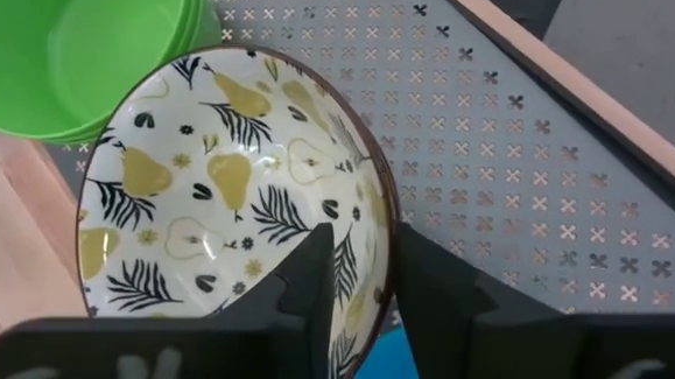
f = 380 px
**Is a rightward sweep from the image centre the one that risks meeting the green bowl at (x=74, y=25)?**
No

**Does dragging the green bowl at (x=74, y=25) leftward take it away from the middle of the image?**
Yes

